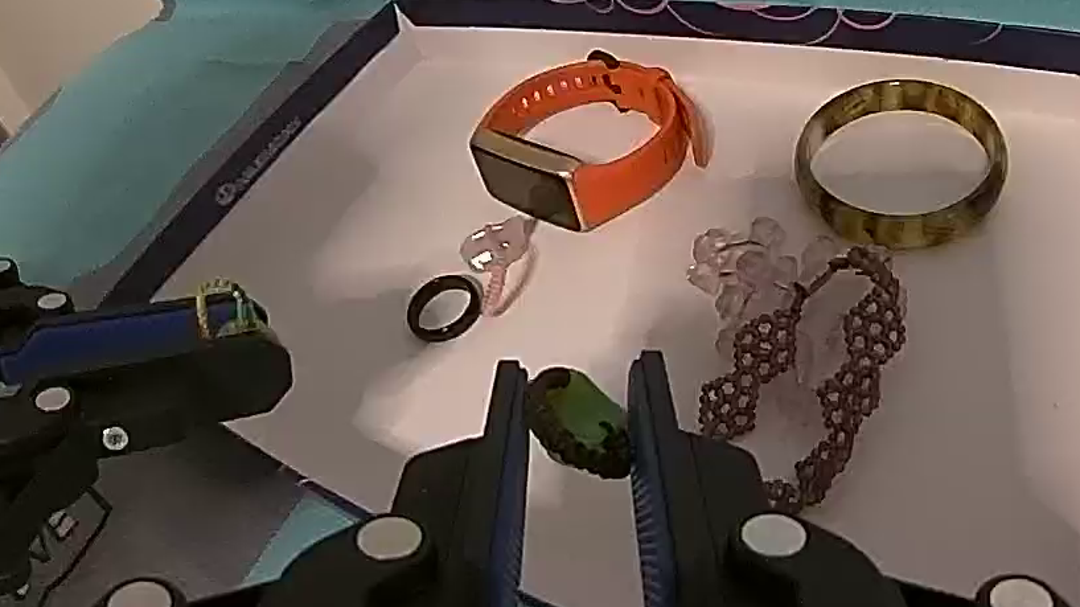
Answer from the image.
If a loop walks image rows from top to bottom, which of the green charm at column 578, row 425 or the watch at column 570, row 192 does it hit first?
A) the watch
B) the green charm

A

Which statement about distance from the camera is true: the watch is nearer or the green charm is nearer?
A) the green charm is nearer
B) the watch is nearer

A

